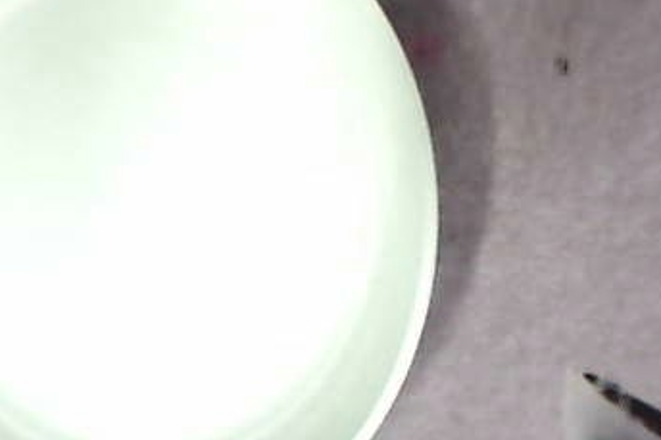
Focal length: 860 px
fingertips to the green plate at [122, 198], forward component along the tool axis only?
14.7 centimeters
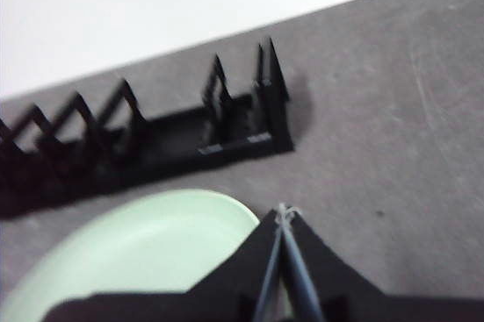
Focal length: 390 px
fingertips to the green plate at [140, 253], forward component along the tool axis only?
17.1 centimeters
